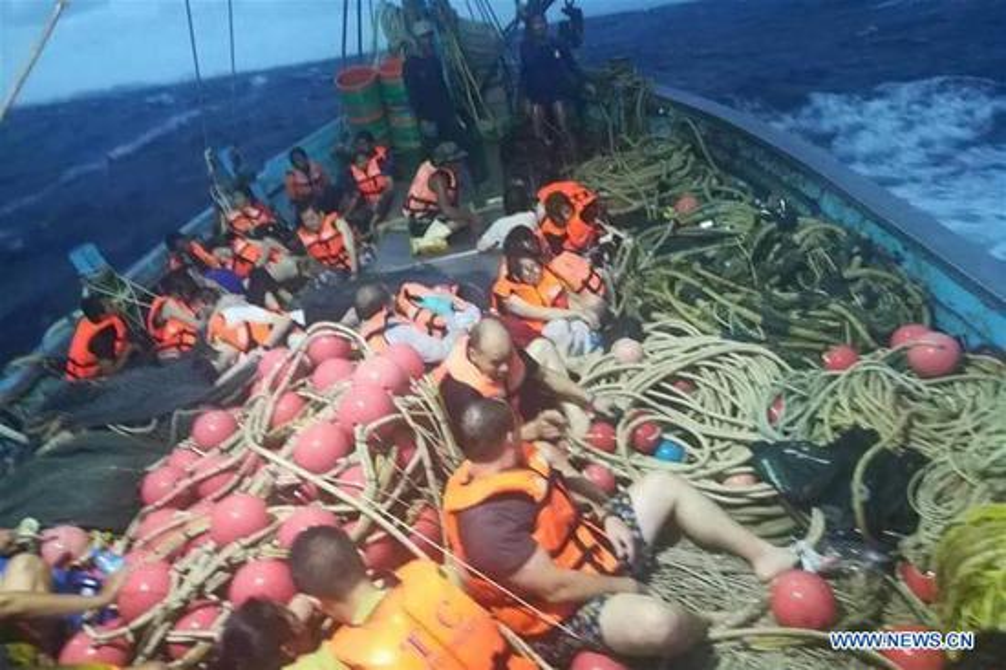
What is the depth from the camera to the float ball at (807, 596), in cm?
261.1
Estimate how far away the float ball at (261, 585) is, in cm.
269.7
